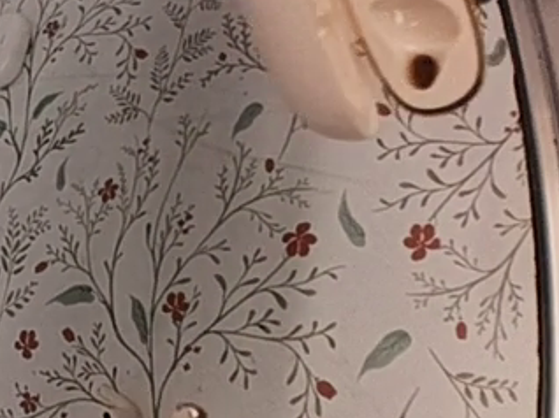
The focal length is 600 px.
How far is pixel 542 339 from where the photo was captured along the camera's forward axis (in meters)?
0.267

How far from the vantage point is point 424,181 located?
1.014 feet

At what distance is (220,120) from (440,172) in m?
0.132

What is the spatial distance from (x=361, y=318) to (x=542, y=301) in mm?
91

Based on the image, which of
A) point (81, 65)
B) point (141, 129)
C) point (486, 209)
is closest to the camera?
point (486, 209)

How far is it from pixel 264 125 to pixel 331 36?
0.796ft

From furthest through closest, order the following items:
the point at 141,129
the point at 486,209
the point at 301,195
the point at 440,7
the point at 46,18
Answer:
the point at 46,18 → the point at 141,129 → the point at 301,195 → the point at 486,209 → the point at 440,7

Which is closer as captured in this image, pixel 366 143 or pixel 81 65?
pixel 366 143

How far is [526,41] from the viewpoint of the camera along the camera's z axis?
32.5cm

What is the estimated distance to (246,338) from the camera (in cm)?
29.8

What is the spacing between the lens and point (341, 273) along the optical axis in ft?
0.983

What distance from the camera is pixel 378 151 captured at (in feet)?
1.053

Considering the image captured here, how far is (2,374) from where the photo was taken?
317 millimetres

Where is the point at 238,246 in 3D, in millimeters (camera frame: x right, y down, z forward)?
(-22, 20, 318)

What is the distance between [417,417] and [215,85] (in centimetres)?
22.4

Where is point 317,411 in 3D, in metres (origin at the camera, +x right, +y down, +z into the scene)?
(0.020, 0.096, 0.276)

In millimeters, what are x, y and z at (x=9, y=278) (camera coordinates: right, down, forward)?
(-166, 45, 344)

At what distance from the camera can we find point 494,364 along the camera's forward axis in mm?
265

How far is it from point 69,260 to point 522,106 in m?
0.276

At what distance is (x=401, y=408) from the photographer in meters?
0.267

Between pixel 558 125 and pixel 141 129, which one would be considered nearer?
pixel 558 125

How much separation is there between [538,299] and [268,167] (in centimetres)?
16.0

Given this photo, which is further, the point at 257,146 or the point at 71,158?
the point at 71,158
